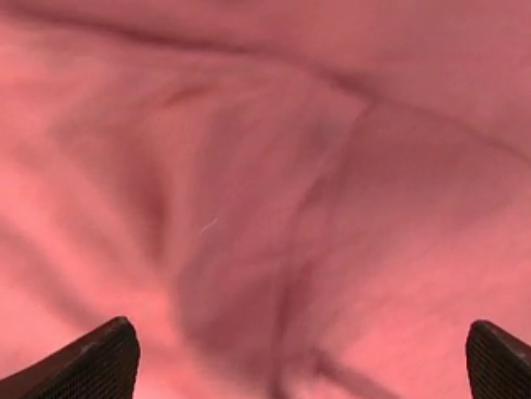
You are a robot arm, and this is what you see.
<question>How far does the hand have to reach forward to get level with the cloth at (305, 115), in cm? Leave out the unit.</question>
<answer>5.1</answer>
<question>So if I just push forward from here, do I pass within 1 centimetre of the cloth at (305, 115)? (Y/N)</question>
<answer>N</answer>
